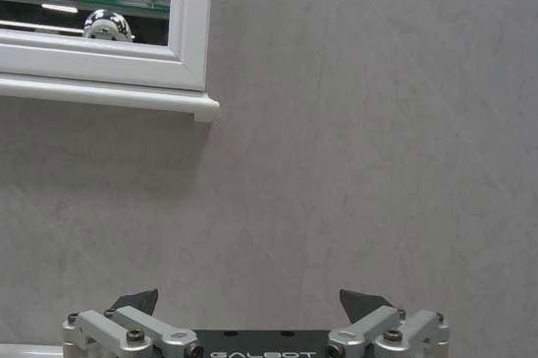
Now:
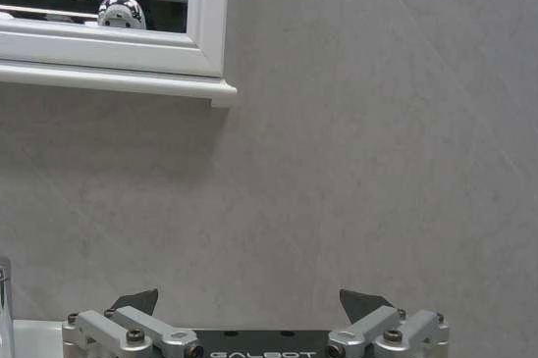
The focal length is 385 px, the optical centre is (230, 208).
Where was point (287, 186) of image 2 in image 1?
[272, 203]
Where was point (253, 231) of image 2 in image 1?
[237, 249]
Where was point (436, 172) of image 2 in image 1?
[422, 188]
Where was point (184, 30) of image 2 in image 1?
[165, 43]
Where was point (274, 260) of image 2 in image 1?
[259, 279]
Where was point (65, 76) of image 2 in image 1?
[40, 87]
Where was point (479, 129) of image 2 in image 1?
[464, 146]
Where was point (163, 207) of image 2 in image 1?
[144, 224]
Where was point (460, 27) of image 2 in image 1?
[444, 45]
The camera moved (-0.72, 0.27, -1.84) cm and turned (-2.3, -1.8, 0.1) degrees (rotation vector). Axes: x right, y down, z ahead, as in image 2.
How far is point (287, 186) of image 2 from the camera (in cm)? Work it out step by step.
Match in image 1: (272, 203)
Lens distortion: small
With the camera's turn undone = (272, 203) rotated by (2.3, 1.8, -0.1) degrees = (284, 187)
Parallax in x = 284 - 287 = -3 px, too small to triangulate
Depth by eye ≈ 62.3 cm
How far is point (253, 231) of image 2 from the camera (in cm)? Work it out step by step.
Match in image 1: (237, 249)
Lens distortion: small
With the camera's turn undone = (237, 249) rotated by (2.3, 1.8, -0.1) degrees = (249, 233)
Parallax in x = 249 - 253 = -4 px, too small to triangulate
Depth by eye ≈ 63.1 cm
